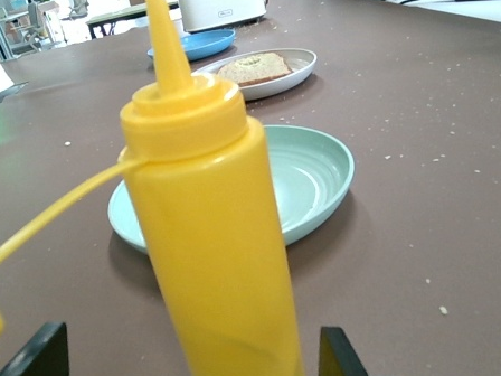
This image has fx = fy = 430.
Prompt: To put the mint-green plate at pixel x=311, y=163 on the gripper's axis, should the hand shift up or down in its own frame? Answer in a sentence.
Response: For pointing at the mint-green plate at pixel x=311, y=163, the required vertical shift in the gripper's own frame is up.

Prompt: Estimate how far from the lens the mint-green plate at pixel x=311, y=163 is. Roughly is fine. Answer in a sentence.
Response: The camera is separated from the mint-green plate at pixel x=311, y=163 by 38 centimeters.

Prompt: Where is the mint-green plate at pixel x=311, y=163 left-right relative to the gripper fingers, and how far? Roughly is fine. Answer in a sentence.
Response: I need to move sideways to line up with the mint-green plate at pixel x=311, y=163, and the move is 9 centimeters to the right.

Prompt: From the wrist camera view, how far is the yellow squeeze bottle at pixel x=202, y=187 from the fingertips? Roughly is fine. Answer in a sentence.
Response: Distance from the claw tips to the yellow squeeze bottle at pixel x=202, y=187 is estimated at 7 centimeters.

